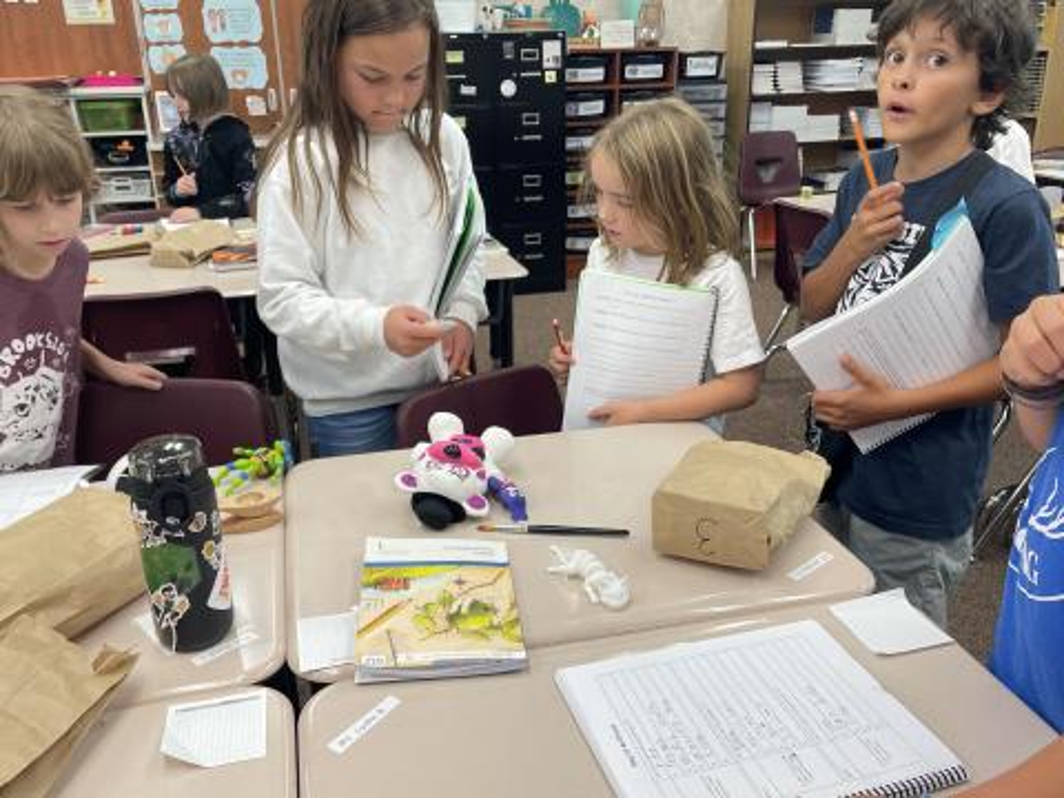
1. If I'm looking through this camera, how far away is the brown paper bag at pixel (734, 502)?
143.1 centimetres.
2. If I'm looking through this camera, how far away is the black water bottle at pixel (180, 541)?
128.6 centimetres.
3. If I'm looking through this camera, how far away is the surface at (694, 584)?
144.5 centimetres.
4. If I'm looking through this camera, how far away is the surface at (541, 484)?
168.2 centimetres.
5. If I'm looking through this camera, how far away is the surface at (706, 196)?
189.7 centimetres.
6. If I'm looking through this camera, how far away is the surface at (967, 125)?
169.0 centimetres.
